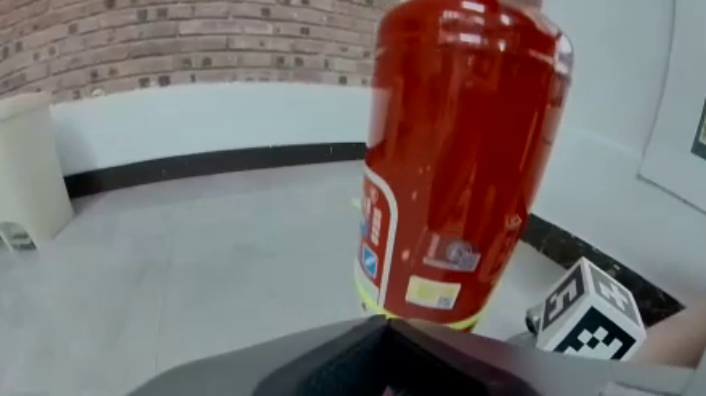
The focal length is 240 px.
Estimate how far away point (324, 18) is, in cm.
84.2
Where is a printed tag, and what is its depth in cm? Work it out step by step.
Location: (437, 295)
Opposite edges: (408, 289), (456, 298)
Size in the image = sqrt((456 - 408)**2 + (298 - 289)**2) = 49 px
Physical size ~ 3.2 cm
Depth = focal length * physical size / size in the image = 240 * 3.2 / 49 = 15.7 cm
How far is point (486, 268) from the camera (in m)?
0.14
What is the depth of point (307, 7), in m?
0.79
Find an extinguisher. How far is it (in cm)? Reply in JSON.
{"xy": [472, 69], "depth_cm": 9.9}
